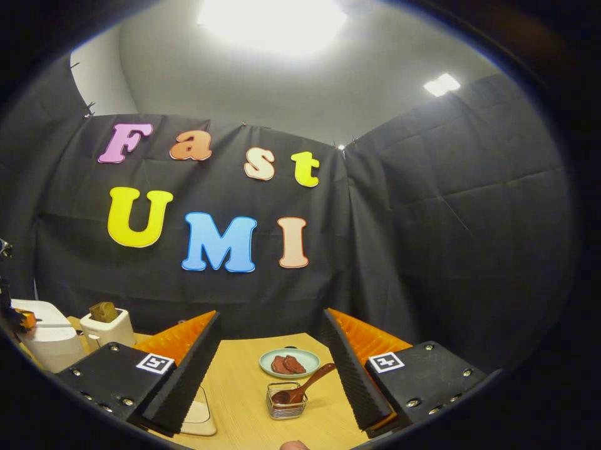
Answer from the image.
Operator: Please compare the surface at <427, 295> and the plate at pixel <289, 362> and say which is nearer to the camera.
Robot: The plate at pixel <289, 362>
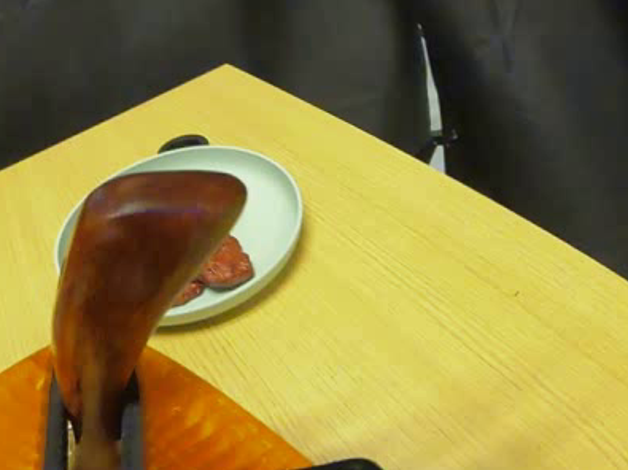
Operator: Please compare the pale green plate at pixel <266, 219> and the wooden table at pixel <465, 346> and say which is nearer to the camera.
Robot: The wooden table
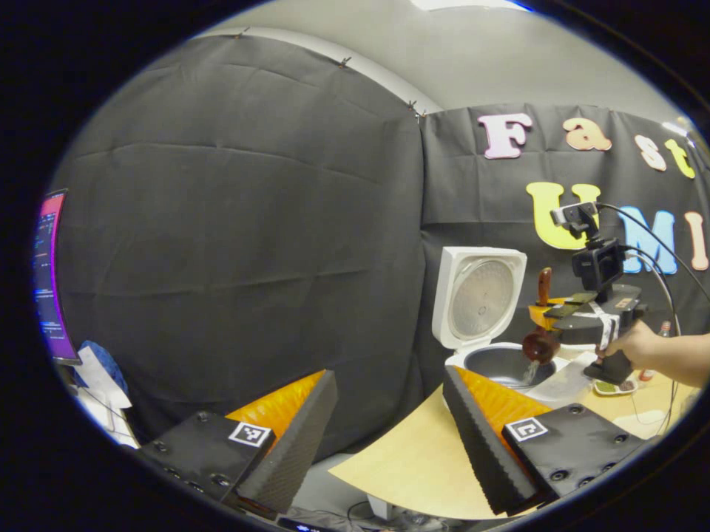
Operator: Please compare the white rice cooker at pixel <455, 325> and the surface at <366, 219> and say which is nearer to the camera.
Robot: The white rice cooker at pixel <455, 325>
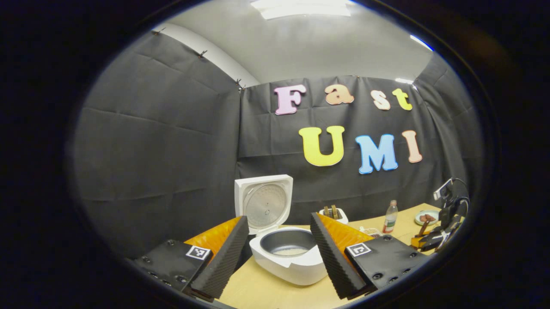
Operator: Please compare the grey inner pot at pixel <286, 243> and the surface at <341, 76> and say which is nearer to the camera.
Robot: The grey inner pot at pixel <286, 243>
